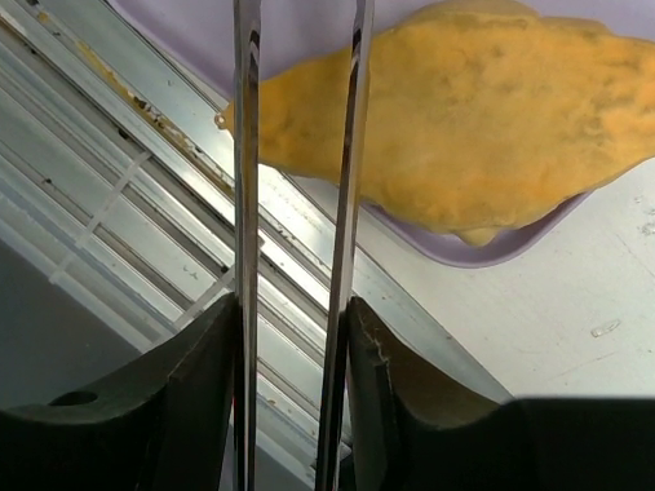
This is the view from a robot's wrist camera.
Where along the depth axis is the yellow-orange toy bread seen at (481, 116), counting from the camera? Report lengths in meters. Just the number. 0.163
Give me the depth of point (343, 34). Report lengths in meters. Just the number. 0.200
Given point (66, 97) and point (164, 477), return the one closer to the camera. point (164, 477)
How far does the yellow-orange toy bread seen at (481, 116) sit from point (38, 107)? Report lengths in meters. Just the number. 0.204
